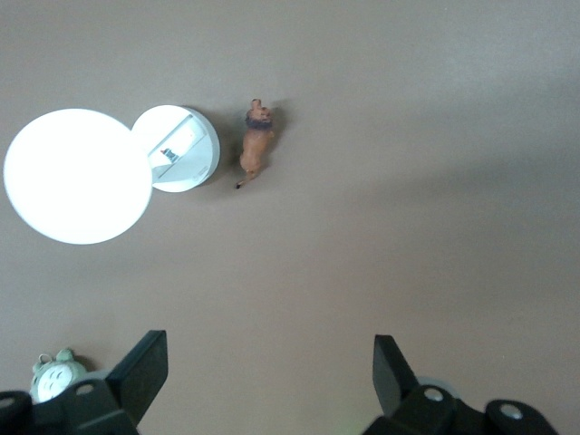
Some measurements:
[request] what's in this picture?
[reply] A view of a plain greyish-beige surface with a bright round white light, a small brown animal figurine, a small round-bellied grey-green and white character toy, and two black gripper fingers at the bottom edge.
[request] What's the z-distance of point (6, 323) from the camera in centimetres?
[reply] ~62.3 cm
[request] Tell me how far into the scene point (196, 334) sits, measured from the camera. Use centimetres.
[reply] ~60.1 cm
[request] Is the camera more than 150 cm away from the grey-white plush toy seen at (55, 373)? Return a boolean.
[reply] false
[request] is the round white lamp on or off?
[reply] It looks on, since its big disc is glowing bright white.
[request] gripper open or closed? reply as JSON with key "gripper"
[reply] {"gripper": "open"}
